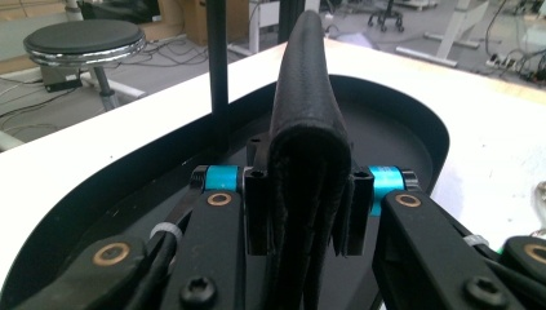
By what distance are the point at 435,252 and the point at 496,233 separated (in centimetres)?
16.4

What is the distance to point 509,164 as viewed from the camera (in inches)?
8.98

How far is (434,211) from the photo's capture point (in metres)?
0.067

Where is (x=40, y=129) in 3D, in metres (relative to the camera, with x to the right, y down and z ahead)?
(-1.101, -0.120, 1.320)

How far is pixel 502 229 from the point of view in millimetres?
175

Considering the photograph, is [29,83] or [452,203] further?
[29,83]

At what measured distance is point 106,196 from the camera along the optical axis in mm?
161

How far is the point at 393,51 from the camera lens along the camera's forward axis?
8.003 ft

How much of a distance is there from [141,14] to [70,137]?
2533mm

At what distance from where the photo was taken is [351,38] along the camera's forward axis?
67.44 inches

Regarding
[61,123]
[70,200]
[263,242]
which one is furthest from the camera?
[61,123]

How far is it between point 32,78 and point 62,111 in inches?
21.37

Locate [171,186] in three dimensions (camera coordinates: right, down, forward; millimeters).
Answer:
(-68, 21, 187)

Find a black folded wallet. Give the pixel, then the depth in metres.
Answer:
[307, 129], 0.063 metres

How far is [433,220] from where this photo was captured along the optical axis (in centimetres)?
6.3

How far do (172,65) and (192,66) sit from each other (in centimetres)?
14.6

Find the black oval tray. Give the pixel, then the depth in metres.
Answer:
(414,136), 0.247 metres

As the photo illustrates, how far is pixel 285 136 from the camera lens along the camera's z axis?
65 mm

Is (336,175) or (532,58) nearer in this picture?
(336,175)

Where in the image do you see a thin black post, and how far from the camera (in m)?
(217, 71), 0.182 m
